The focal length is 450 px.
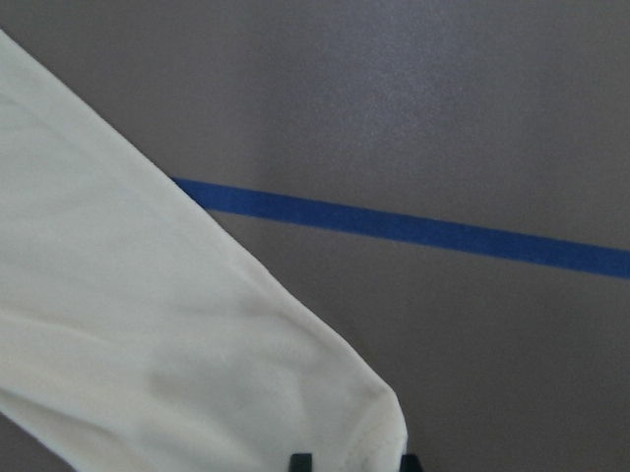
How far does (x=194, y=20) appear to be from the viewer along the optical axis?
7.19 inches

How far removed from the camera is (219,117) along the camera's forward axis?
0.176m

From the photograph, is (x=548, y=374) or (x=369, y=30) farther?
(x=369, y=30)

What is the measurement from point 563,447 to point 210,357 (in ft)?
0.413

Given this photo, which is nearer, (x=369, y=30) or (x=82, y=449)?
(x=82, y=449)

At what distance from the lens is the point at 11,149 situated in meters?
0.176

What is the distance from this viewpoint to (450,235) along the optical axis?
0.546ft

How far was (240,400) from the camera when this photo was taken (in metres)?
0.160

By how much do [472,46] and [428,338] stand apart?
0.114 metres

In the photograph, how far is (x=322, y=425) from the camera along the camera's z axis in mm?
158

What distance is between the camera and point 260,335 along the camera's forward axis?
16.3cm

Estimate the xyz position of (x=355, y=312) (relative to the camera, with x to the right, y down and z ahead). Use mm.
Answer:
(14, 28, 163)

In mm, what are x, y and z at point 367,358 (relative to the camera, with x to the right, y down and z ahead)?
(18, 44, 161)

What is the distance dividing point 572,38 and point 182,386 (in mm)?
197

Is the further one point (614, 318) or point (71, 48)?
point (71, 48)

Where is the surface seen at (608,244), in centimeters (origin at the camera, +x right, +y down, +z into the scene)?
(10.6, 0.4, 16.5)

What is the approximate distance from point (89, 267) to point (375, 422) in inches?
4.62

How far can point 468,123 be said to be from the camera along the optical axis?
0.173 meters

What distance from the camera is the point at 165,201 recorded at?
17.1 centimetres

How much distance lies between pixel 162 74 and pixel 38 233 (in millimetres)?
77
